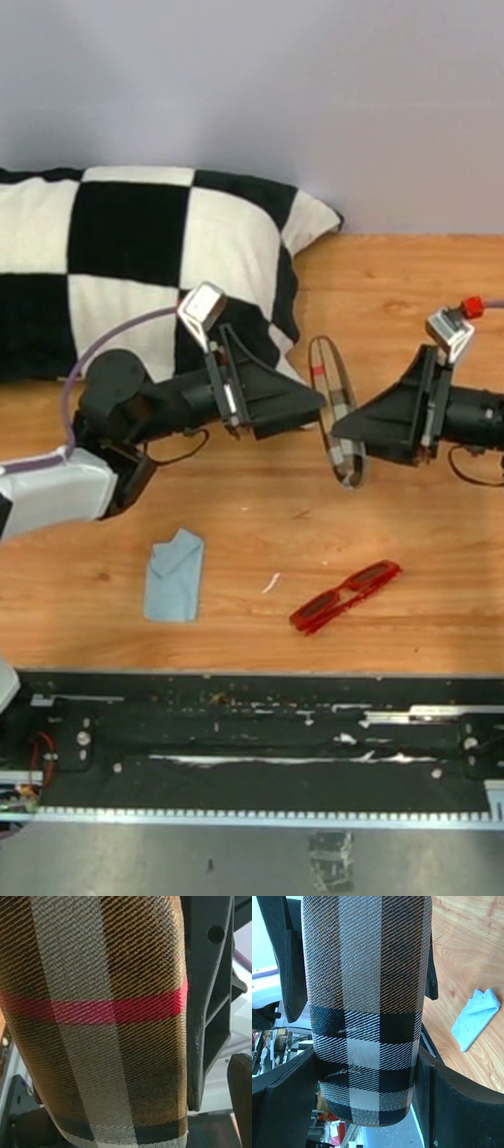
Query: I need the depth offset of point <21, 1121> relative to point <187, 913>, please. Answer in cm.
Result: 33.8 centimetres
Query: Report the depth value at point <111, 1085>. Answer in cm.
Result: 14.7 centimetres
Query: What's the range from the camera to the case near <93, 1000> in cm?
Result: 12.0 centimetres
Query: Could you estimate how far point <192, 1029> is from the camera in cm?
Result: 18.1 centimetres
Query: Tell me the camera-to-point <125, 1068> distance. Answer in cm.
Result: 14.1 centimetres
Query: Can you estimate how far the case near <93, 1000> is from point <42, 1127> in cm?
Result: 44.0 centimetres
